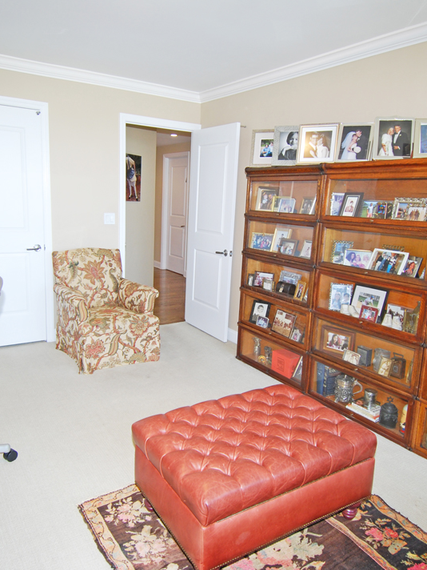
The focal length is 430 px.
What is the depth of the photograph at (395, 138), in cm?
248.1
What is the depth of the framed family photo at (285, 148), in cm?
321.0
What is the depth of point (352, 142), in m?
2.703
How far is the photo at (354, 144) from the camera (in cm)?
271.8
